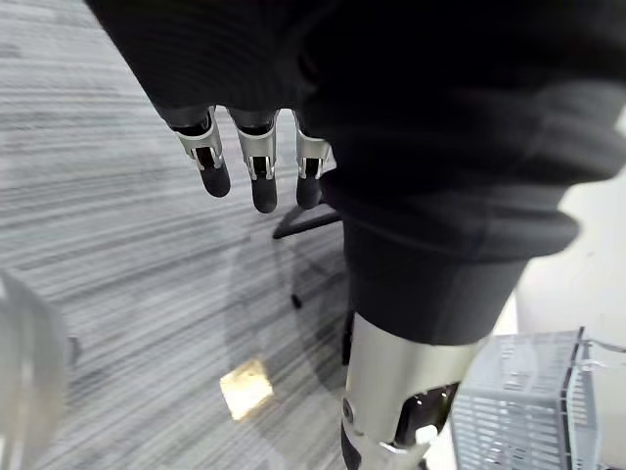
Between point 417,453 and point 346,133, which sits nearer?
point 346,133

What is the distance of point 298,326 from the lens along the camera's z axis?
811 millimetres

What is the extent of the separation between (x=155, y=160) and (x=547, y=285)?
1254mm

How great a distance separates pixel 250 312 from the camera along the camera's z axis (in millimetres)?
719

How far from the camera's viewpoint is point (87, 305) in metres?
0.523

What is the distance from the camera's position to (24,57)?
0.507 meters

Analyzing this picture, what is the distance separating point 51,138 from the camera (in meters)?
0.523

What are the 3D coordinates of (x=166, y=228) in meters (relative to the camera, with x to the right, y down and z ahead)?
(-0.323, -0.034, 0.623)

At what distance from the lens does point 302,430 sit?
0.772 m

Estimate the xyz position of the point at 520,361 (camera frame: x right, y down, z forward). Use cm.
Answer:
(37.0, 21.6, 54.7)

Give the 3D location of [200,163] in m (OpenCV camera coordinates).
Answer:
(-0.065, -0.044, 0.160)

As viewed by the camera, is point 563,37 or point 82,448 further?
point 82,448

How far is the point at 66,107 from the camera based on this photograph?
540 mm

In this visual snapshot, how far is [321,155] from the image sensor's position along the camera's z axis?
0.452 ft

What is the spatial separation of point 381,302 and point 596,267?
1210 mm

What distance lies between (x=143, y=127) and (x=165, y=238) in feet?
0.770

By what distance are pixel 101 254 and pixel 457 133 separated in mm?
660

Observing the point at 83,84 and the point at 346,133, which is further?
the point at 83,84

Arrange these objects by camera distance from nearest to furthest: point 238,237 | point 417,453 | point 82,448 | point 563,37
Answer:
point 563,37, point 417,453, point 82,448, point 238,237

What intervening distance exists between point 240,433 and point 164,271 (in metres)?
0.394

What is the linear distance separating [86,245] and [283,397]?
0.546 m

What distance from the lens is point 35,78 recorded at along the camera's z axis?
20.31 inches

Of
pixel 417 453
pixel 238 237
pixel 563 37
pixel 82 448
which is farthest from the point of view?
pixel 238 237
